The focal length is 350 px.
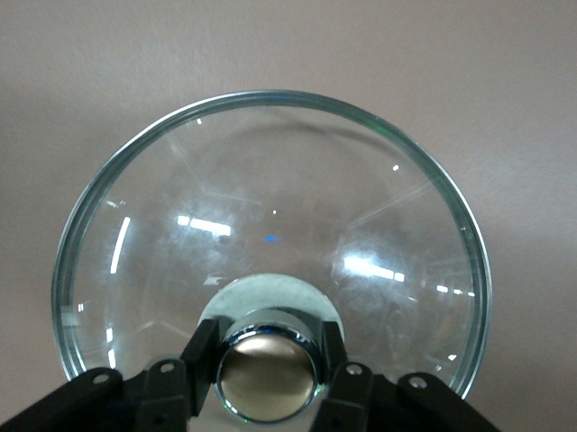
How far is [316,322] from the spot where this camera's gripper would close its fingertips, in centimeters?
2.6

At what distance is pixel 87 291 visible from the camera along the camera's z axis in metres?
0.246

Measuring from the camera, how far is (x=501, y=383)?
26.4 centimetres

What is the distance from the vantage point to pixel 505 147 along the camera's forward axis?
235 mm

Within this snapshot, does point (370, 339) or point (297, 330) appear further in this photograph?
point (370, 339)

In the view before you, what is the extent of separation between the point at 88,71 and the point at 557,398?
1.357 ft

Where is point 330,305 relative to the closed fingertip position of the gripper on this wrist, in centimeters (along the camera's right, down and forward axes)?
(3.0, -2.0, 0.8)

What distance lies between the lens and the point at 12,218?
24.7cm

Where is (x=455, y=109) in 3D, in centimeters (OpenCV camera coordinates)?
(11.0, -7.4, 23.1)

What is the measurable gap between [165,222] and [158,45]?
4.66 inches

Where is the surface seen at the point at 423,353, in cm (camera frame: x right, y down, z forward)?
(9.7, 9.8, 25.5)

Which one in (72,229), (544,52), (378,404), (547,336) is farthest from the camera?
(547,336)

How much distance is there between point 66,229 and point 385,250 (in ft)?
0.657

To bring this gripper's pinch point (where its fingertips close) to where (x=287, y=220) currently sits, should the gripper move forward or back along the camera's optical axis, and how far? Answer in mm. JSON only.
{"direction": "forward", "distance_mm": 84}

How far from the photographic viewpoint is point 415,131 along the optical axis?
9.22 inches

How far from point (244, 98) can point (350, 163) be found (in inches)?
3.26

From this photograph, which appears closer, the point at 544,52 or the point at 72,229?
the point at 72,229

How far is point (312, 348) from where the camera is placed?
140mm

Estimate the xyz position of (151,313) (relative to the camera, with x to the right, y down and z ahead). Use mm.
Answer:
(-104, 70, 259)

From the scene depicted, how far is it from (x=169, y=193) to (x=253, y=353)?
146 millimetres

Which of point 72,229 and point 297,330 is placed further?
point 72,229

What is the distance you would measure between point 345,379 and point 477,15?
0.236 m

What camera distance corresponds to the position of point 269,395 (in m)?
0.139

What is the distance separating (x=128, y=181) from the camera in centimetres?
23.5

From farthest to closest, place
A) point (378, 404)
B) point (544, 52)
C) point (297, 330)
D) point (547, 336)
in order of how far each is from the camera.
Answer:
point (547, 336) → point (544, 52) → point (297, 330) → point (378, 404)

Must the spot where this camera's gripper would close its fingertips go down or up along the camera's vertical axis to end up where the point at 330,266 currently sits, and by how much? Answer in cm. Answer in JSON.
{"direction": "up", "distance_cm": 2.8}

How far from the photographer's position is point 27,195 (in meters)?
0.244
